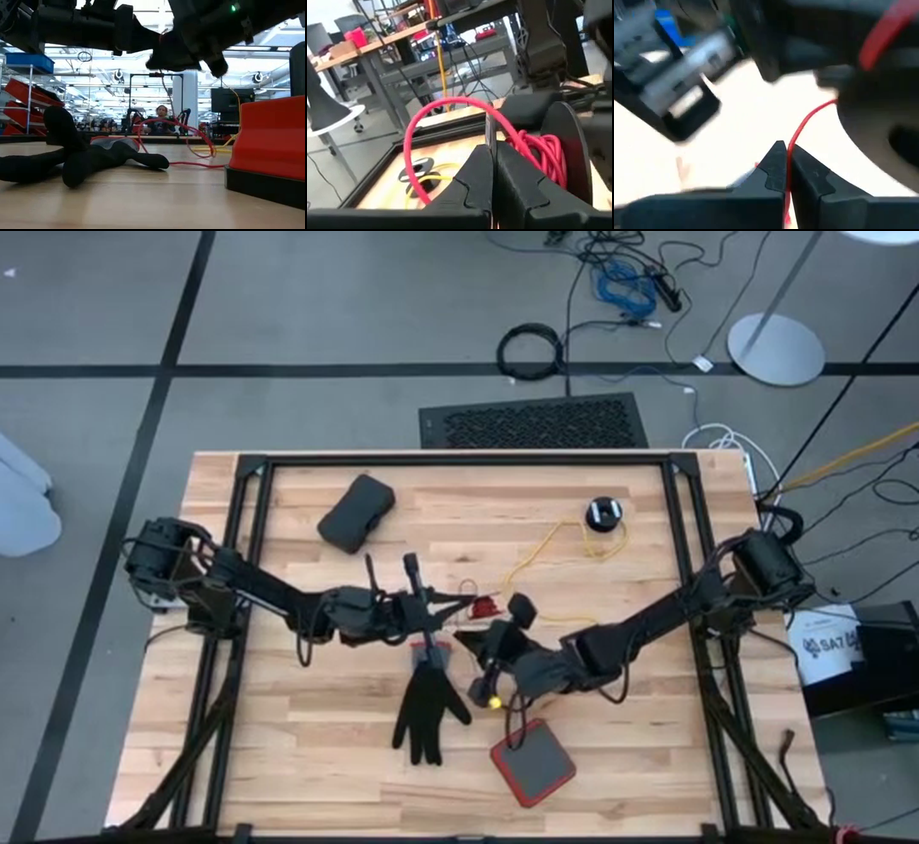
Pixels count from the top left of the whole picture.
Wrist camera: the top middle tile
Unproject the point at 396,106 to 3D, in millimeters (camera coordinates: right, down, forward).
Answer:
(-592, -73, 2613)

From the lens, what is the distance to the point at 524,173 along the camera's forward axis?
0.244 feet

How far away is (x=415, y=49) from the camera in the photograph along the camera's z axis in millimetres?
2919

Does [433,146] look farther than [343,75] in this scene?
No

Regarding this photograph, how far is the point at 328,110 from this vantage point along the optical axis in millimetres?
1741

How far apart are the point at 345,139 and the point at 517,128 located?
368.6cm

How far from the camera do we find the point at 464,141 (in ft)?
1.928

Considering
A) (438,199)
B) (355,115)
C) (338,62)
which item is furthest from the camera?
(338,62)

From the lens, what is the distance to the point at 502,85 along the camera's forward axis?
238.7 cm

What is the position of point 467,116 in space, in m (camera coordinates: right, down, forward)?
(0.020, 0.004, 0.657)

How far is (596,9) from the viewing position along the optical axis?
10.4 centimetres

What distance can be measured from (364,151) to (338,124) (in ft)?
4.355

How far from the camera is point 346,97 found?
3.392 m

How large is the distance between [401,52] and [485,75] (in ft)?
3.424

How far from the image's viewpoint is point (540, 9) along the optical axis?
0.437 metres

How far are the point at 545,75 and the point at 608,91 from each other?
0.381 m

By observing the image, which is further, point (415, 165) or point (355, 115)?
point (355, 115)

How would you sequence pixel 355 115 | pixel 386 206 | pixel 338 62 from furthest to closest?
pixel 338 62
pixel 355 115
pixel 386 206

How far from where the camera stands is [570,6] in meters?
0.805

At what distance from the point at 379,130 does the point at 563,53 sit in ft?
10.435

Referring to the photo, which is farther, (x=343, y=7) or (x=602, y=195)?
(x=343, y=7)

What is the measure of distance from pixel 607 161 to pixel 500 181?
2.65 inches

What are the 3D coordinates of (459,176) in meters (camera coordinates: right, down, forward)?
(0.000, 0.016, 0.074)
